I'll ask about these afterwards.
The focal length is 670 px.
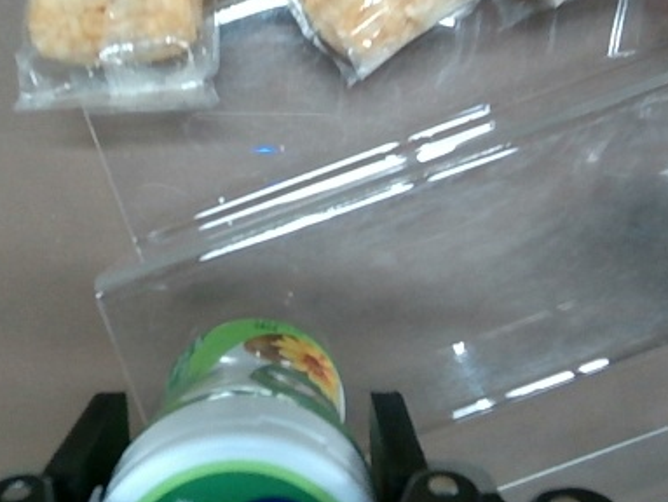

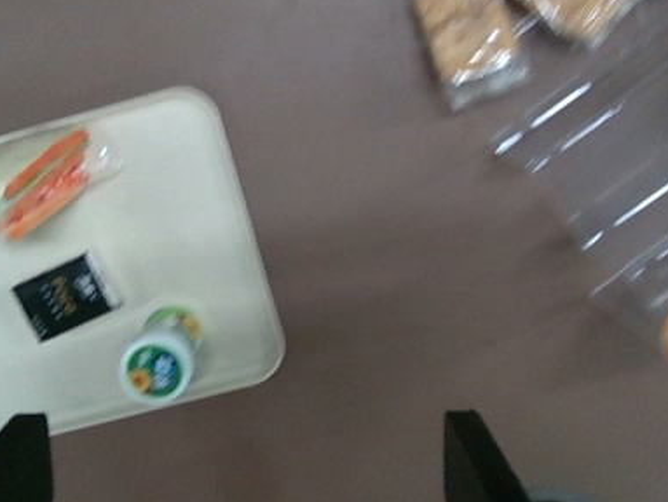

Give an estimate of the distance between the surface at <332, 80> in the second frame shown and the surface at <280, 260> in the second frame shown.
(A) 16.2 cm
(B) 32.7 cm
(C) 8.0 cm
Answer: A
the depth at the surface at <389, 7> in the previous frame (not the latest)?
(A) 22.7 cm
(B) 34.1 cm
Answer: A
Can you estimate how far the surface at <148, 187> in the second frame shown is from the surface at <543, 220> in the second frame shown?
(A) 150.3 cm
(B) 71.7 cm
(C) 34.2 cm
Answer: C
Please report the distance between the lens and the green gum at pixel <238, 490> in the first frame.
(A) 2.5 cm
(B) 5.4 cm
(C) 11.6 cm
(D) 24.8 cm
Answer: C
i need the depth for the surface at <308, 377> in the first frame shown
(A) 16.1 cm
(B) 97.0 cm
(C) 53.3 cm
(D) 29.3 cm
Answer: A
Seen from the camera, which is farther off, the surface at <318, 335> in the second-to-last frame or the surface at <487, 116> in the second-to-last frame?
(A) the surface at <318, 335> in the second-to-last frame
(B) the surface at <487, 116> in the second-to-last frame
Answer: B
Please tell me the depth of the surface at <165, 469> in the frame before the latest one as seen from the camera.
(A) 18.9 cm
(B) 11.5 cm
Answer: B
